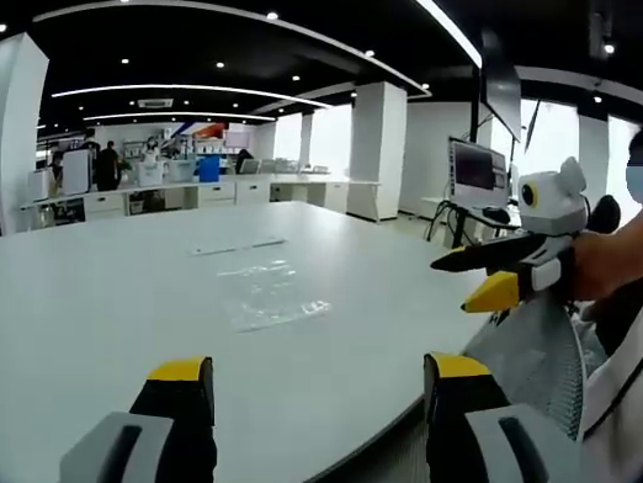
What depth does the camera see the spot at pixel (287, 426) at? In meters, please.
About 0.214 m.
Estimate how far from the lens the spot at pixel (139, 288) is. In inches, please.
I'd estimate 16.5 in.
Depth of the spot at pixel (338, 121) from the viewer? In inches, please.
Looks like 220.0 in.
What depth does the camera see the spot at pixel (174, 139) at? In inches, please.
Maybe 210.4 in.
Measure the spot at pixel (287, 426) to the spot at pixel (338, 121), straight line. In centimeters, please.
Straight line: 615.5 cm.
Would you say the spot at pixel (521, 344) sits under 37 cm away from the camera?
Yes.
